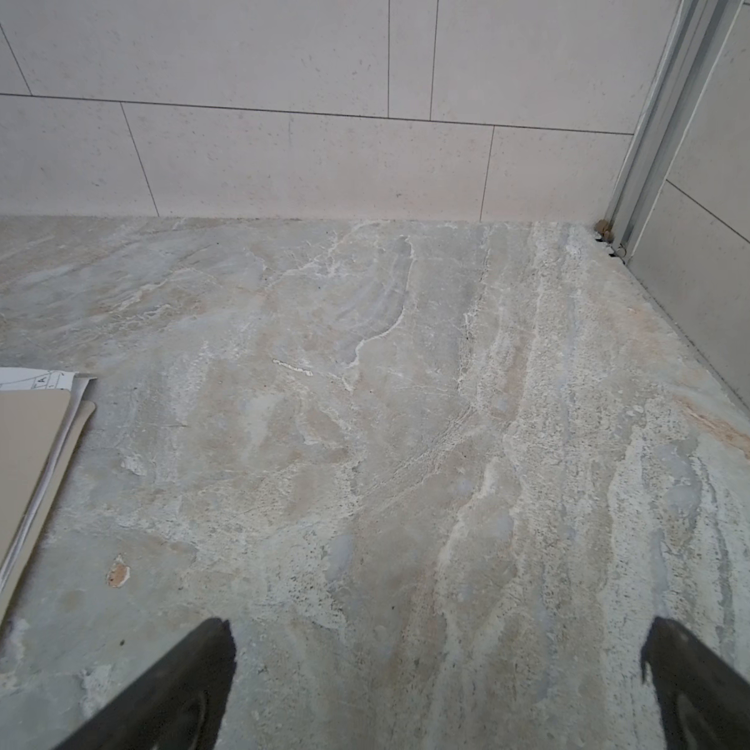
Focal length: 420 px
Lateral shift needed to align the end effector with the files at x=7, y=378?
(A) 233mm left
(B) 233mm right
A
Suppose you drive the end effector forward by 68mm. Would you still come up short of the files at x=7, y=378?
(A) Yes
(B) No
A
